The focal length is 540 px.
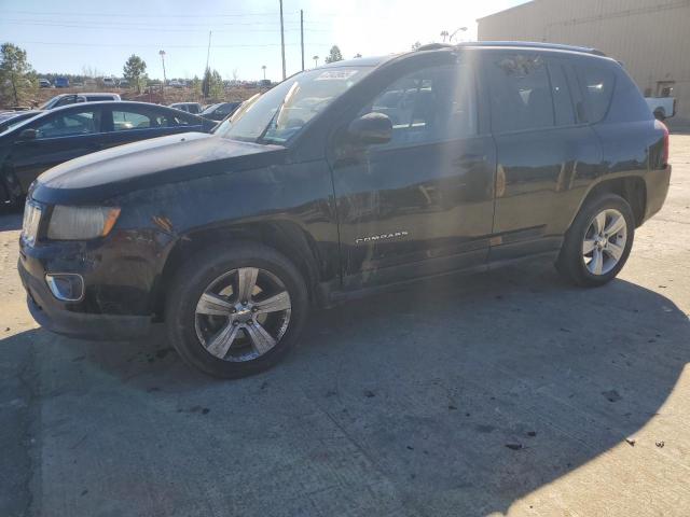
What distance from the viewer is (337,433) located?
268cm

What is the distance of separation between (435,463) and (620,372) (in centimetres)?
150

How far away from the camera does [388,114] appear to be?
3602mm

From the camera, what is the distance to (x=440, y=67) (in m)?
3.74

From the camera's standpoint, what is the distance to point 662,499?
7.29 ft

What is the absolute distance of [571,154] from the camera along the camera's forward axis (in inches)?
161

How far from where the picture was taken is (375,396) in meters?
3.00

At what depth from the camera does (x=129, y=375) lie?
3.29m

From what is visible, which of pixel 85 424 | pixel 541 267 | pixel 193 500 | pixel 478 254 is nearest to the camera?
pixel 193 500

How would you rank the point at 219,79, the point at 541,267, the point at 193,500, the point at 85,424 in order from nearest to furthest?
the point at 193,500 → the point at 85,424 → the point at 541,267 → the point at 219,79

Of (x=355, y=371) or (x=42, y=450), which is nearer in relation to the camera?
(x=42, y=450)

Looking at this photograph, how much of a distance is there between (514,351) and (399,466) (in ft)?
4.69

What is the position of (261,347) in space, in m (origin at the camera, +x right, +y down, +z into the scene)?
(-0.51, 0.54, 3.25)

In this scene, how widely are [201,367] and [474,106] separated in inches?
99.9

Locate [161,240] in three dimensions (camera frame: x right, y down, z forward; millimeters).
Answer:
(-984, -95, 2875)

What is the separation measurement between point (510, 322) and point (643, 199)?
1.86 meters

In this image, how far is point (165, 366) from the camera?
11.1 ft

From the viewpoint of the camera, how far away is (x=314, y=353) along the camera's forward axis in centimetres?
354

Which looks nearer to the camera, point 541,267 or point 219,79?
point 541,267

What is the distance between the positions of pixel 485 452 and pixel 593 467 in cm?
47

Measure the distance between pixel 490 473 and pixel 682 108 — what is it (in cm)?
4008

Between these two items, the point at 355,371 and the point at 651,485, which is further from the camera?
the point at 355,371

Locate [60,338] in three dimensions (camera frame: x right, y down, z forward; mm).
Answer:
(-2008, 568, 3797)
